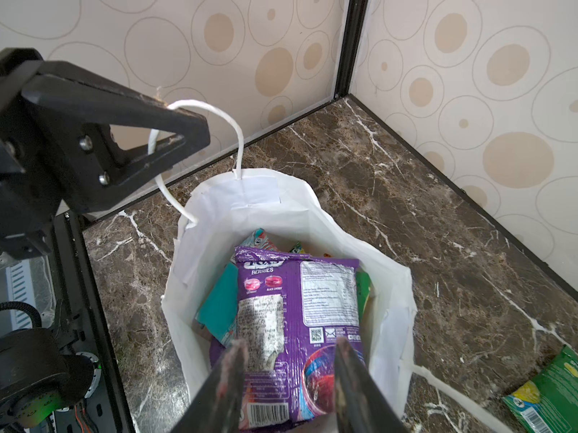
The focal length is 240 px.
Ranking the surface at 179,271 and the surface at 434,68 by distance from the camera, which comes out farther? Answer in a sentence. I think the surface at 434,68.
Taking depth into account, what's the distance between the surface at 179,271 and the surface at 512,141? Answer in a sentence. That's roughly 576 millimetres.
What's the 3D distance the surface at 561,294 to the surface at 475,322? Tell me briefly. Straight line: 175 millimetres.
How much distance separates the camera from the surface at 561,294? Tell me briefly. 435 millimetres, roughly.
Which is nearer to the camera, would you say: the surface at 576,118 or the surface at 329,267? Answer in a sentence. The surface at 329,267 is in front.
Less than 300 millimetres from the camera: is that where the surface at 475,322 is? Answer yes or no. no
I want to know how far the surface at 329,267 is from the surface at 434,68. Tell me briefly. About 480 millimetres.
